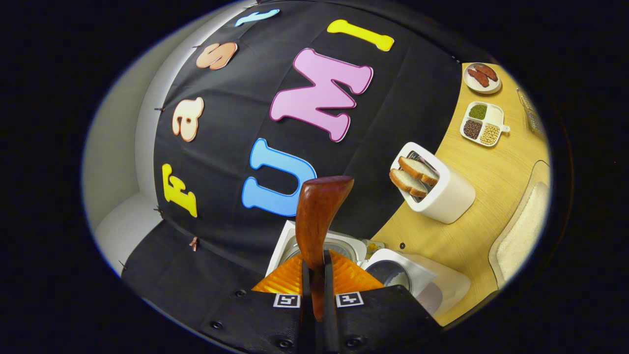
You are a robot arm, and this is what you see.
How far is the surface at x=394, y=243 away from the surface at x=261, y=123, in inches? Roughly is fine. 28 in.
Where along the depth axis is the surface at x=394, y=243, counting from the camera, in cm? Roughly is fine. 49 cm.
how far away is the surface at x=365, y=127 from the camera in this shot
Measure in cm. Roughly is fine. 51 cm.
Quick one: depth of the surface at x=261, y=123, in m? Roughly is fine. 0.53 m.
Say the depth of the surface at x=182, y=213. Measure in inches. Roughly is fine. 26 in.
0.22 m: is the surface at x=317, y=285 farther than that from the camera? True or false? False.
